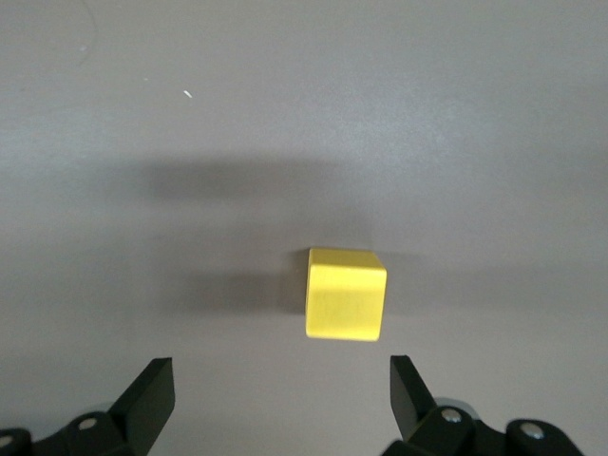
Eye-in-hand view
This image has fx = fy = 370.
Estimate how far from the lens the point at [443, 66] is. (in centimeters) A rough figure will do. 26
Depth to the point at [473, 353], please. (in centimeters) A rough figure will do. 30
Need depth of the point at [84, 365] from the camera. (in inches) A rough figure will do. 12
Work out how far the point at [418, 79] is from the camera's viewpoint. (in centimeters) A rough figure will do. 26
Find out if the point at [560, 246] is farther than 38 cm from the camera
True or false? false
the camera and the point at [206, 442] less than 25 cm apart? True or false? false
